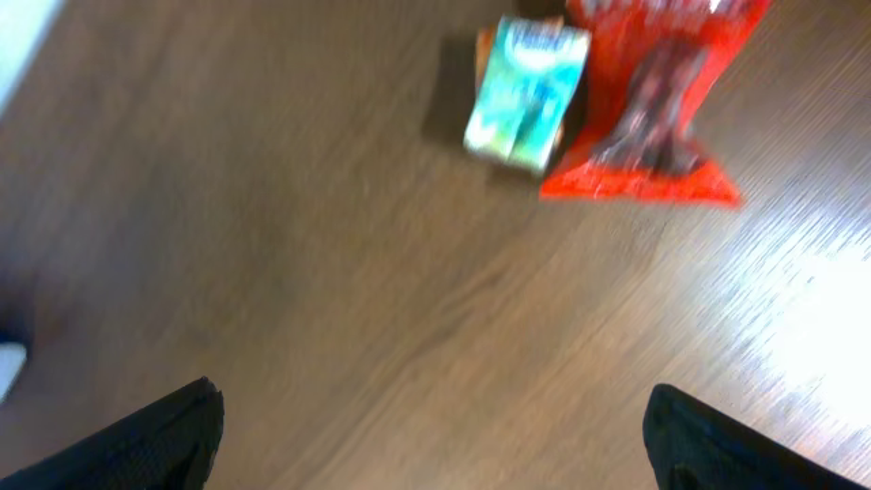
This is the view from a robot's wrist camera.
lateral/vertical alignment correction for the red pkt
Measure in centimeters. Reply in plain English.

Adjust 13cm to the right and 7cm up.

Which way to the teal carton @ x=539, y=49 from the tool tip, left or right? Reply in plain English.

I'd say right.

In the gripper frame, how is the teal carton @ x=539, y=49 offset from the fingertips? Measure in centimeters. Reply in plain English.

Go 6cm to the right, 7cm up and 20cm forward.

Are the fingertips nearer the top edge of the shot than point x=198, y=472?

Yes.

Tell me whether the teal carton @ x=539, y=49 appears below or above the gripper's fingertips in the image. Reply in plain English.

The teal carton @ x=539, y=49 appears above the gripper's fingertips in the image.

